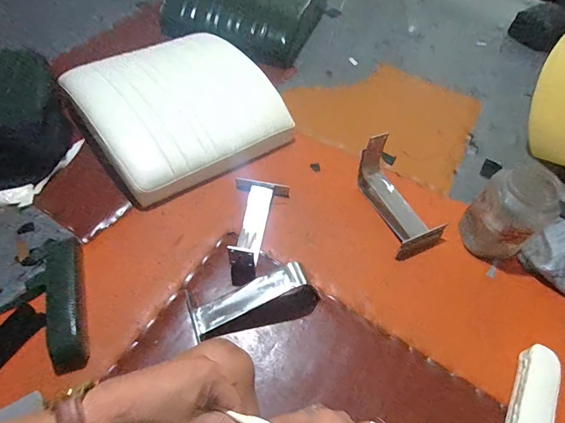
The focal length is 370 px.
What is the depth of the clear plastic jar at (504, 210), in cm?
89.8
